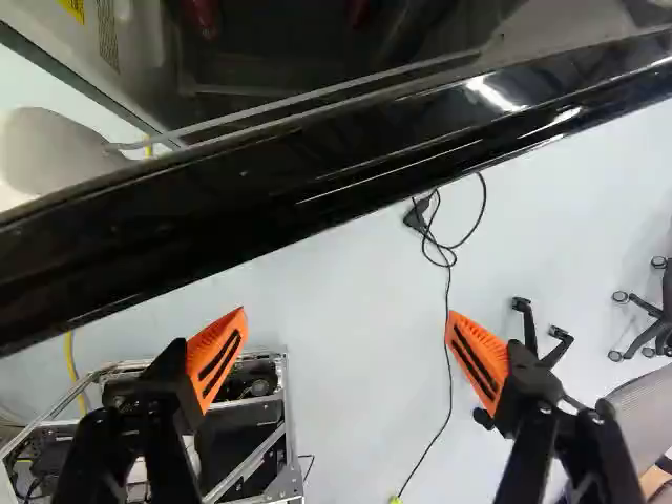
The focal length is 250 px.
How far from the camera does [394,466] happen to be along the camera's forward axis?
1177 mm

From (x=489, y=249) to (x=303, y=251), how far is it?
82.2 centimetres

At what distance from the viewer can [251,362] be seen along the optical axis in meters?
0.81

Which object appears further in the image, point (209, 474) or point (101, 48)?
point (209, 474)

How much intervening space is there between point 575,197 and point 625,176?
0.39 m

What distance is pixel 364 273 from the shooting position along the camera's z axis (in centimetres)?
96.9

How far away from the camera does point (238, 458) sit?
0.53m

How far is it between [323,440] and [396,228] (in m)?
0.93

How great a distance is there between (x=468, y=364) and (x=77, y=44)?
1.133 feet

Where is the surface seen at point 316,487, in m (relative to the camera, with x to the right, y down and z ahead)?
(-0.124, 0.981, 1.070)

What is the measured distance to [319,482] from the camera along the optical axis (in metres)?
1.07

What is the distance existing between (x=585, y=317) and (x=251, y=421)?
175.7 cm

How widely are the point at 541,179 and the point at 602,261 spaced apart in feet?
2.20

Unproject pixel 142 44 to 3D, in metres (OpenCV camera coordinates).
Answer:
(-0.222, -0.238, 0.264)

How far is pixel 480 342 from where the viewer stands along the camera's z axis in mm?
139

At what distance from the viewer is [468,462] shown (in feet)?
4.33

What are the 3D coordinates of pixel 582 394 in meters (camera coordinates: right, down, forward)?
(1.458, 0.816, 1.496)

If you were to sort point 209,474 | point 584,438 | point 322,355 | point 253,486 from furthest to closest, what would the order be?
point 322,355
point 209,474
point 253,486
point 584,438

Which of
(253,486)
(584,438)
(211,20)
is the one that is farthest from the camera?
(253,486)

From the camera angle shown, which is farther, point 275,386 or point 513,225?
point 513,225

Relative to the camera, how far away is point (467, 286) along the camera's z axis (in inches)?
43.88

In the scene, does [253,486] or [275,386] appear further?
[275,386]

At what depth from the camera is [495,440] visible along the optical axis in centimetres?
134.8
